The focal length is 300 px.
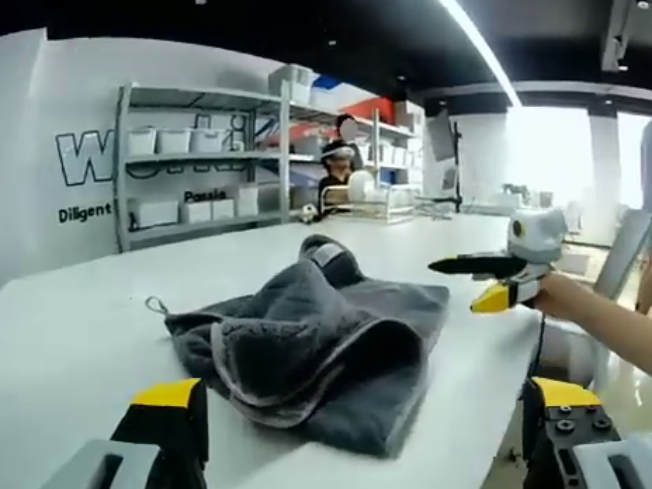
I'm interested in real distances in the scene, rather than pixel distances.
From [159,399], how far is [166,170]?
295.7 centimetres

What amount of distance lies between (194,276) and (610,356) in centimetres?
115.2

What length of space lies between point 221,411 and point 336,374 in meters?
0.109

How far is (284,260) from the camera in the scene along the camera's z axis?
73.9 centimetres

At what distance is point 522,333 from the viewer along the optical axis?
0.305 m

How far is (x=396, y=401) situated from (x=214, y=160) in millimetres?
3081

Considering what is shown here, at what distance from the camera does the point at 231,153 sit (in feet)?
7.687

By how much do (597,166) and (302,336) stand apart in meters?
6.021

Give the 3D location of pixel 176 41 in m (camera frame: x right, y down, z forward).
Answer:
(-1.623, -2.078, 2.261)

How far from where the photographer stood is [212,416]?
0.209m

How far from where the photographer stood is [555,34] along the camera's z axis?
7.184 ft

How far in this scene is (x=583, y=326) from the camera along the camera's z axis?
10.93 inches

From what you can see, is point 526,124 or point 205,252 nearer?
point 205,252

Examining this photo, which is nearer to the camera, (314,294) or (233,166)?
(314,294)

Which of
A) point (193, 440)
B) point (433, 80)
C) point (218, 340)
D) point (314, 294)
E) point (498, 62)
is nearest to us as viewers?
point (193, 440)

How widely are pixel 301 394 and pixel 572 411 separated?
0.191 meters

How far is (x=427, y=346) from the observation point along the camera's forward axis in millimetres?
302

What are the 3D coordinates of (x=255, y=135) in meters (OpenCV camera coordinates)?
(-0.829, -1.229, 3.173)

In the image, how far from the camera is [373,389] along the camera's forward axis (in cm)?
22.6

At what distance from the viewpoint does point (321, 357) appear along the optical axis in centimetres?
23.4

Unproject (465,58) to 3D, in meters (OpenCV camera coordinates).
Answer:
(1.941, -2.774, 3.390)

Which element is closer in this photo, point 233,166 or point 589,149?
point 233,166

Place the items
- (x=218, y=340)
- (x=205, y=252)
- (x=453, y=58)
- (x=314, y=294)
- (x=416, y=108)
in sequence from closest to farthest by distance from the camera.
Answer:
(x=218, y=340), (x=314, y=294), (x=205, y=252), (x=453, y=58), (x=416, y=108)
